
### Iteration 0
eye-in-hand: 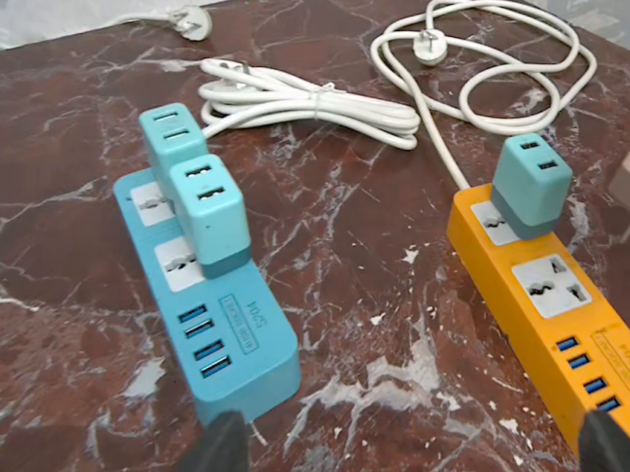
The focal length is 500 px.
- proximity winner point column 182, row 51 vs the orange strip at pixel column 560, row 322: The orange strip at pixel column 560, row 322.
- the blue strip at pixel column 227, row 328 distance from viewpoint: 10 inches.
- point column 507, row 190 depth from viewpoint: 11 inches.
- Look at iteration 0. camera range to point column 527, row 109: 17 inches.

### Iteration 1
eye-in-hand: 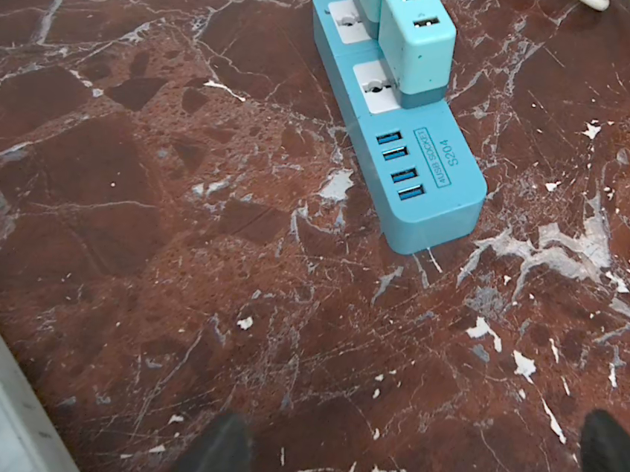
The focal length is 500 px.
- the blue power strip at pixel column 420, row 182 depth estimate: 9 inches.

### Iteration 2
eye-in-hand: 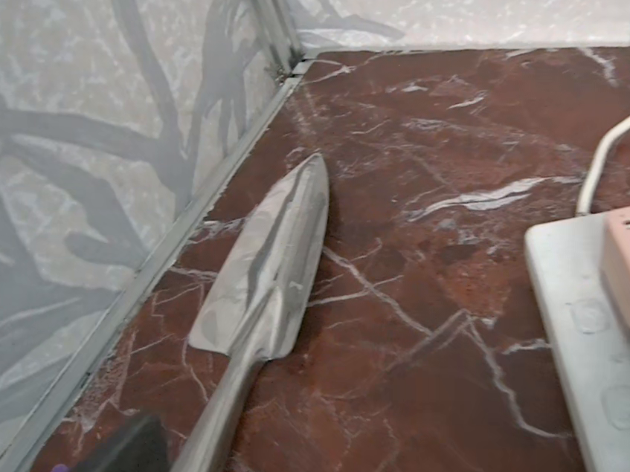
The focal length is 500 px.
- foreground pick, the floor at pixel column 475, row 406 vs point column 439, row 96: The floor at pixel column 475, row 406.

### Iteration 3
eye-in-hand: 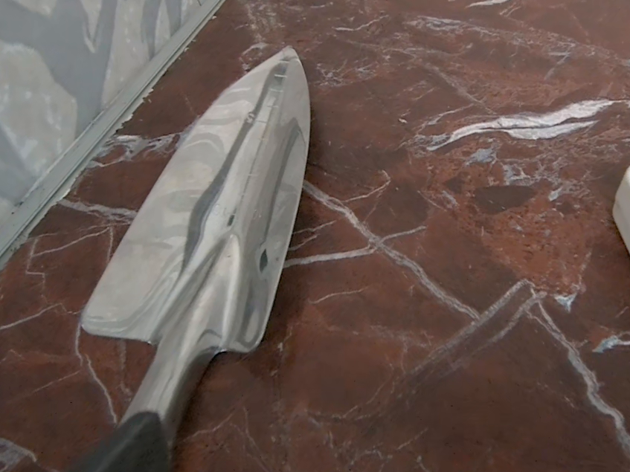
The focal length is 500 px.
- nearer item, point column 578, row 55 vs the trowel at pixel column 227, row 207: The trowel at pixel column 227, row 207.
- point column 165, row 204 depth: 9 inches.
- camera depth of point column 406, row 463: 7 inches.
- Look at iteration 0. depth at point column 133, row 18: 21 inches.
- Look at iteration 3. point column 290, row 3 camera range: 13 inches.
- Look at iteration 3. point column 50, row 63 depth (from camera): 14 inches.
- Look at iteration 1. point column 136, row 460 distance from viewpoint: 9 inches.
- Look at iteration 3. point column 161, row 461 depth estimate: 4 inches.
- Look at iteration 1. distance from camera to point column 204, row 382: 9 inches.
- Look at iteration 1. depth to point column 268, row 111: 12 inches.
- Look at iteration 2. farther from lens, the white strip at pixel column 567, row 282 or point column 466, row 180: Point column 466, row 180.
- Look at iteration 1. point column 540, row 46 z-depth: 12 inches.
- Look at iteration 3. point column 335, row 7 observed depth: 13 inches.
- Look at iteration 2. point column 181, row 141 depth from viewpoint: 20 inches.
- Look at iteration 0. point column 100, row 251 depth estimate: 13 inches.
